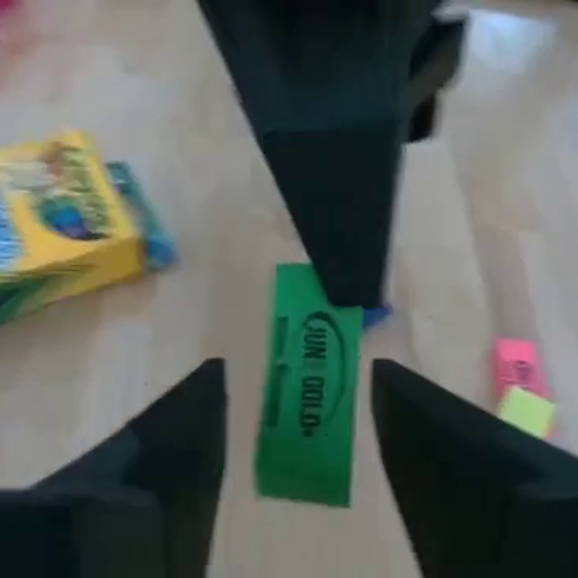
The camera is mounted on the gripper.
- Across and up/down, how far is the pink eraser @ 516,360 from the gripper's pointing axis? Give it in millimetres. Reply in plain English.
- The in-plane displacement from the gripper axis to the pink eraser @ 516,360 amounts to 110 millimetres to the right and 55 millimetres down.
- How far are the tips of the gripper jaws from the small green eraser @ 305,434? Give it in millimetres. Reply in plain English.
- The separation between the fingertips and the small green eraser @ 305,434 measures 14 millimetres.
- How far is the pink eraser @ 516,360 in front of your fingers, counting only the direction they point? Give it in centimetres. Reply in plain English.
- Projected onto the approach axis, the distance from the fingertips to the pink eraser @ 516,360 comes to 11.8 centimetres.
